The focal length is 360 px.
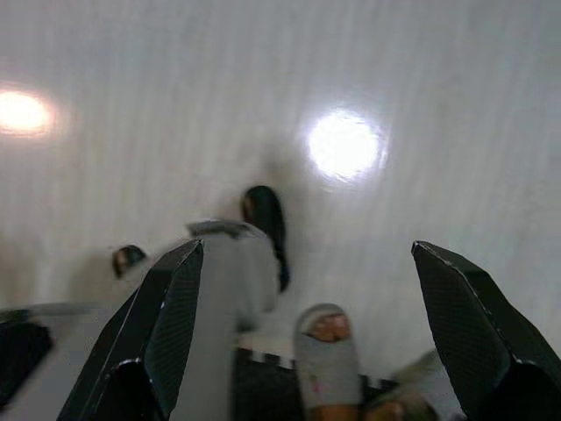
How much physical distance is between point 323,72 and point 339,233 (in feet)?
0.960

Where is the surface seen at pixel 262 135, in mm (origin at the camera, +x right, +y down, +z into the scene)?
(-32, -128, 651)

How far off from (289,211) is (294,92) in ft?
0.712

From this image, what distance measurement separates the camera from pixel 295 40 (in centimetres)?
61.4

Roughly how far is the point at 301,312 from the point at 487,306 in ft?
2.147

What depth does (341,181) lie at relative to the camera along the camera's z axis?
2.157ft

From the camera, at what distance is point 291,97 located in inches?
25.05

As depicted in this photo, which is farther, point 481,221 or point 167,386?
point 481,221

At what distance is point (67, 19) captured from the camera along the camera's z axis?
2.080ft

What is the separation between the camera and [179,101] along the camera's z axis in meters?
0.644

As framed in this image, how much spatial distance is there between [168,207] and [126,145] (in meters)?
0.139

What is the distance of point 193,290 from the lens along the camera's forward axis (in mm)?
100

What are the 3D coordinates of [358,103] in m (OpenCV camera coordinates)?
(0.139, -0.182, 0.630)

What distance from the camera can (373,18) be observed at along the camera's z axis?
59.1 centimetres

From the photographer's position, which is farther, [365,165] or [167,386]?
[365,165]

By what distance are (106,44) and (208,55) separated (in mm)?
185

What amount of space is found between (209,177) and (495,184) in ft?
1.711

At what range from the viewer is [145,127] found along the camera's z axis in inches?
25.80

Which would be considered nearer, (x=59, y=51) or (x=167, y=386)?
(x=167, y=386)

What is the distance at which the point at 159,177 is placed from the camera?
0.668 m

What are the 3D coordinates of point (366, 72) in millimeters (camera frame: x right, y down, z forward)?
(152, -232, 617)
